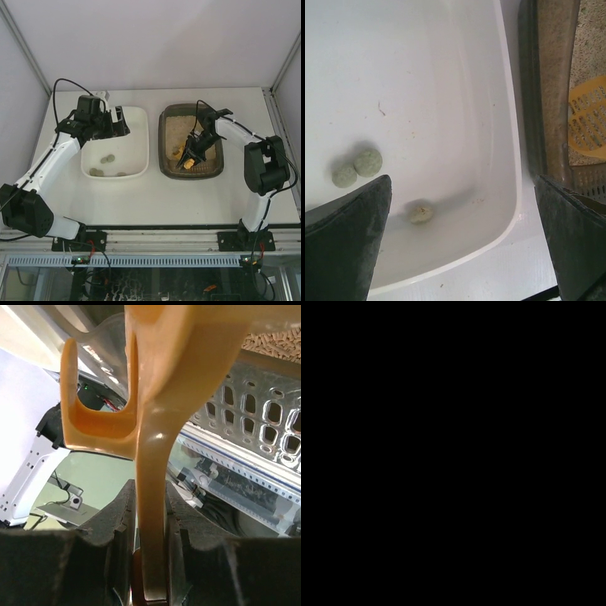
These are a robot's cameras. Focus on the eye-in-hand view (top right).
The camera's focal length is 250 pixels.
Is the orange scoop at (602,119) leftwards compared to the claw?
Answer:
Nope.
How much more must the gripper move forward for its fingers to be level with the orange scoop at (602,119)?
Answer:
17.1 centimeters.
